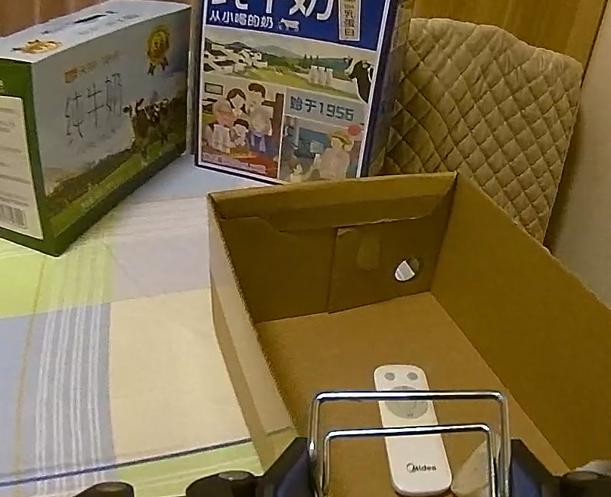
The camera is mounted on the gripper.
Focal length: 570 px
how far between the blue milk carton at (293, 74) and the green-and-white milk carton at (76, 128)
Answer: About 24.0 cm
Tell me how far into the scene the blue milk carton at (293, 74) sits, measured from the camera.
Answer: About 61.0 cm
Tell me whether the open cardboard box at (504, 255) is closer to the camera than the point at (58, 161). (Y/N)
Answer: Y
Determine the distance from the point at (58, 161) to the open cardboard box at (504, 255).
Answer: About 41.7 cm
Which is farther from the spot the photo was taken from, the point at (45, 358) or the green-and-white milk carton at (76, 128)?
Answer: The green-and-white milk carton at (76, 128)
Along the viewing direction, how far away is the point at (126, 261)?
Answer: About 54.9 cm
